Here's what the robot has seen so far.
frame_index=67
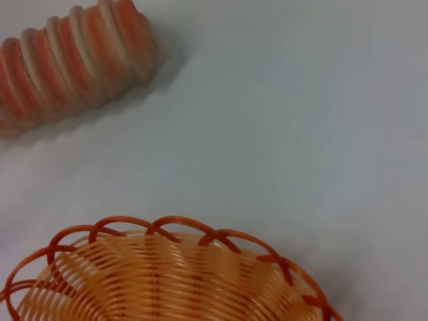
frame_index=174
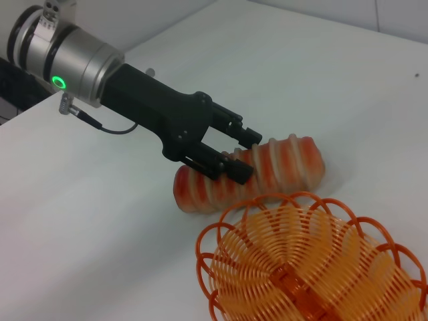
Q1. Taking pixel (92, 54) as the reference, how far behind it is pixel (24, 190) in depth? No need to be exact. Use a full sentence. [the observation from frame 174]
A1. The range offset of pixel (24, 190) beyond pixel (92, 54) is 260 millimeters.

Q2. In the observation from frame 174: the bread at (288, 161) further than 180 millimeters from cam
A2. Yes

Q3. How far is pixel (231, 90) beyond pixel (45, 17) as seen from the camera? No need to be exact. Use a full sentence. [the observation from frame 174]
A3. The depth gap between pixel (45, 17) and the farther pixel (231, 90) is 272 millimeters.

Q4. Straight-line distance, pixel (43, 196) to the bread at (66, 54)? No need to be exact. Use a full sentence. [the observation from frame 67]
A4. A string stretched from pixel (43, 196) to the bread at (66, 54) would measure 93 millimeters.

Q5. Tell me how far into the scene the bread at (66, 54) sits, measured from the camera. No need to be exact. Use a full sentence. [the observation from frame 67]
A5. The distance between the lens and the bread at (66, 54) is 256 millimeters.

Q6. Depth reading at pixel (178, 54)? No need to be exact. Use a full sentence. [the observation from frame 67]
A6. The distance from the camera to pixel (178, 54) comes out to 280 millimeters.

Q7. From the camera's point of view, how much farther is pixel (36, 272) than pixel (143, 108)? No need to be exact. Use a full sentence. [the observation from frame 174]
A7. Along the viewing axis, pixel (36, 272) lies beyond pixel (143, 108) by 112 millimeters.

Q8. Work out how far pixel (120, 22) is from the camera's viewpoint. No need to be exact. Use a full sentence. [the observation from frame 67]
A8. Relative to the camera, pixel (120, 22) sits at a depth of 257 millimeters.

